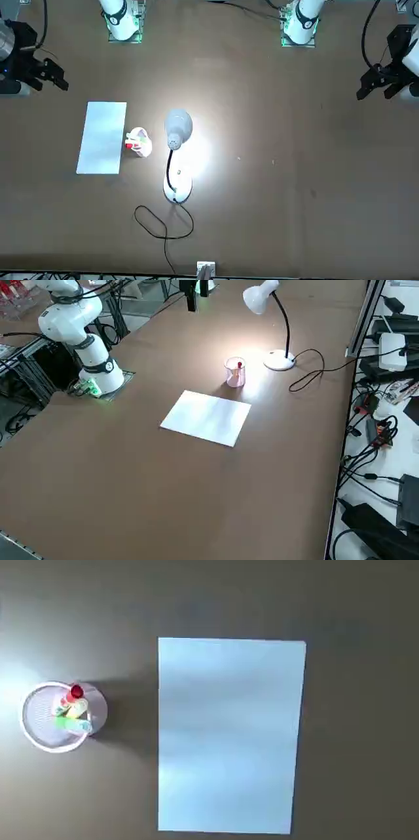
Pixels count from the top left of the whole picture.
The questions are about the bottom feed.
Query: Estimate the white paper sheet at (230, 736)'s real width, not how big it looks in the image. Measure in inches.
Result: 8.3 inches
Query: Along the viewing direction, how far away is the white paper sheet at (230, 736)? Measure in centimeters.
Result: 56.4 centimeters
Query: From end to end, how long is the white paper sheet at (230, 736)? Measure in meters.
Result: 0.298 meters
